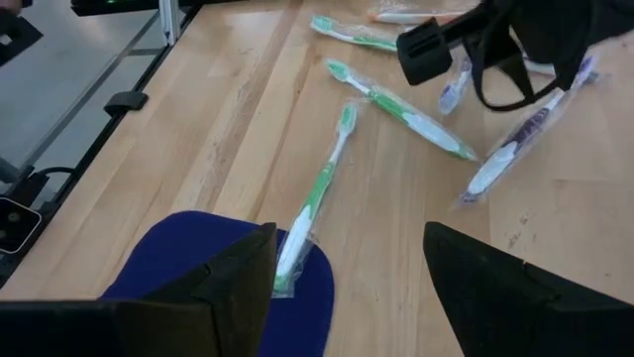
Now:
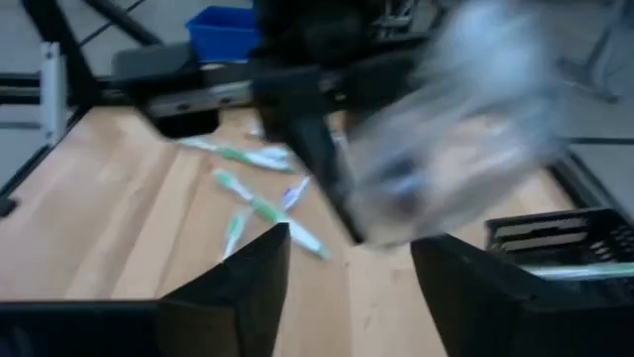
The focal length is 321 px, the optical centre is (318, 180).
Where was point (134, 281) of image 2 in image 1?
[244, 170]
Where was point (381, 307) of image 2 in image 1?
[537, 223]
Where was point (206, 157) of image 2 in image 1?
[313, 46]
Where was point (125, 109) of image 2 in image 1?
[232, 5]
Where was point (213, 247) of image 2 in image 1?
[323, 140]
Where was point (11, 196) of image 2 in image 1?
[143, 91]
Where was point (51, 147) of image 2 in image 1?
[170, 46]
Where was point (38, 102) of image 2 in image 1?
[158, 4]
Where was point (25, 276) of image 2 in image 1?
[155, 160]
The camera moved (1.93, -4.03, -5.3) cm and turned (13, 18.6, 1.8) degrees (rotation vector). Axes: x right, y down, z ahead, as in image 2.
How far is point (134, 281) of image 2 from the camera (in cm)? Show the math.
In image 1: (244, 170)
Lens distortion: small
Without the rotation = (244, 170) rotated by (-13, -18.6, -1.8) degrees = (118, 253)
Disparity in y = 253 - 281 = -28 px
Pixels from centre = 253 - 180 = 73 px
Depth = (focal length * move down - pixels from centre * move ahead) / disparity = (321 * (-4.03) - 73 * (-5.3)) / (-28) = (-1293.63 - (-386.9)) / (-28) = -906.73 / (-28) = 32.4 cm
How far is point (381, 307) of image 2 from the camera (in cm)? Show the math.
In image 1: (537, 223)
Lens distortion: small
Without the rotation = (537, 223) rotated by (-13, -18.6, -1.8) degrees = (417, 284)
Disparity in x = 417 - 381 = 36 px
Pixels from centre = 417 - 318 = 99 px
Depth = (focal length * move right - pixels from centre * move ahead) / disparity = (321 * 1.93 - 99 * (-5.3)) / 36 = (619.53 - (-524.7)) / 36 = 1144.23 / 36 = 31.8 cm
